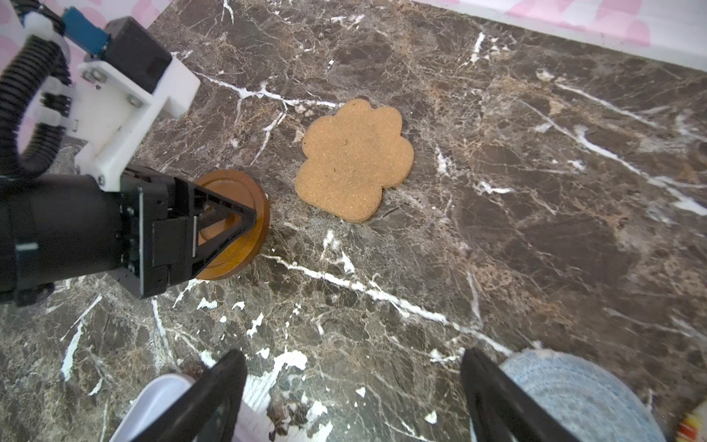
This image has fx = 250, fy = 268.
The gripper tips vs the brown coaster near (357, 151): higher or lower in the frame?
lower

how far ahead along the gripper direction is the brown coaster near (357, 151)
18.9 cm

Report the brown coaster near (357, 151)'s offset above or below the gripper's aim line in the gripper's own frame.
up by 3.3 cm

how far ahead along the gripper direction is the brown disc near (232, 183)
18.9 cm

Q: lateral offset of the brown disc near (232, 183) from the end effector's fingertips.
left by 12.1 cm

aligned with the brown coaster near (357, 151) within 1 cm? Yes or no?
no

